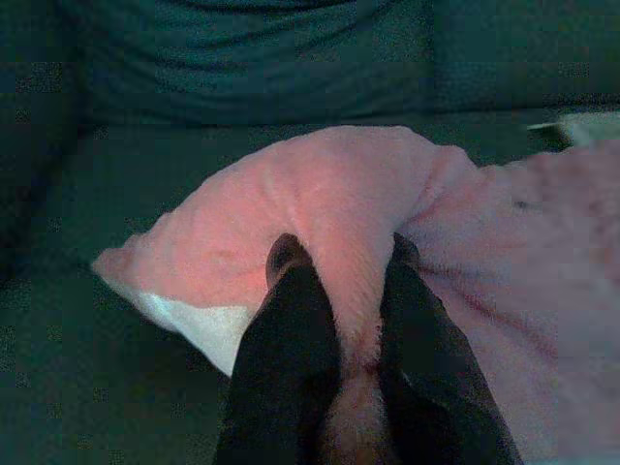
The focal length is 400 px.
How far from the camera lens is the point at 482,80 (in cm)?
62.1

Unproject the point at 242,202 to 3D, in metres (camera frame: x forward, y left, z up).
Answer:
(0.116, 0.021, 0.009)

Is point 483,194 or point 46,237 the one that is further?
point 46,237

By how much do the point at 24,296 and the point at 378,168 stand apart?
26.9 centimetres

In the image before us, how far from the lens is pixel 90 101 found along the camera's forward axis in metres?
0.46

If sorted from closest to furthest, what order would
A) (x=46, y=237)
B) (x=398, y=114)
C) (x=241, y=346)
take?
(x=241, y=346) < (x=46, y=237) < (x=398, y=114)

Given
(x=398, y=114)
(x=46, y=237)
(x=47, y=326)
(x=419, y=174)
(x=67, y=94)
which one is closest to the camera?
(x=419, y=174)

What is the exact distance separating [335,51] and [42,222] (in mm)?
395

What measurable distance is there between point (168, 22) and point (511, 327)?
0.47 m

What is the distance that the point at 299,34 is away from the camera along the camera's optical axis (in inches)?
19.30

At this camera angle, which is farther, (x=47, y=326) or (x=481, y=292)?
(x=47, y=326)

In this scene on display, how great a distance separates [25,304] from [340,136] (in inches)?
10.05

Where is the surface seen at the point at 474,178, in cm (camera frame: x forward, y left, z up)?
(12.5, -5.1, 1.7)

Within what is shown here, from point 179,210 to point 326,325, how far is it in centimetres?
10.9

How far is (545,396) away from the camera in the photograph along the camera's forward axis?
94 mm

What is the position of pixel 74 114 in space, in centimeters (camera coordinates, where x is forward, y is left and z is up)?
(46.3, 28.4, 14.1)

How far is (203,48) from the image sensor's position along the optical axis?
17.95 inches

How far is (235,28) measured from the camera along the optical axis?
458 millimetres

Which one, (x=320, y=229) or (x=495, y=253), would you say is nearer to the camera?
(x=320, y=229)

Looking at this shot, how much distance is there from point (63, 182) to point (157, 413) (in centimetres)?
25.6

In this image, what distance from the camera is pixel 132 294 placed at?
196 millimetres

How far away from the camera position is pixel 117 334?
0.797 feet

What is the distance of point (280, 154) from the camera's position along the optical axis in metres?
0.11
